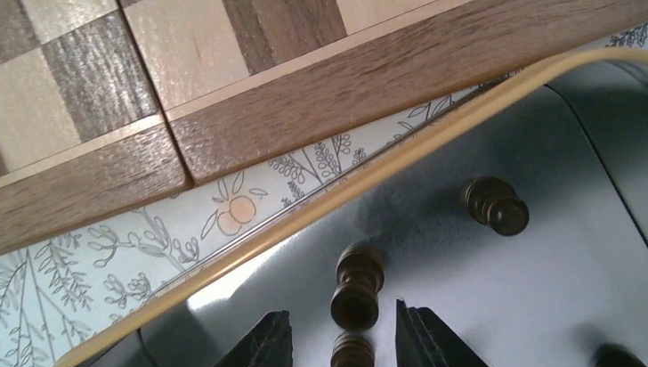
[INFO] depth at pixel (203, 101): 11 centimetres.
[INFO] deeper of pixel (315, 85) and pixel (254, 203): Pixel (254, 203).
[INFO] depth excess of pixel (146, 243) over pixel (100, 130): 3 centimetres.
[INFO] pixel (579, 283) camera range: 13 centimetres.
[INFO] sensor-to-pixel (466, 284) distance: 13 centimetres.
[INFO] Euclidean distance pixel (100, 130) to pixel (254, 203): 5 centimetres.
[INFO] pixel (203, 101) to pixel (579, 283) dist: 14 centimetres.
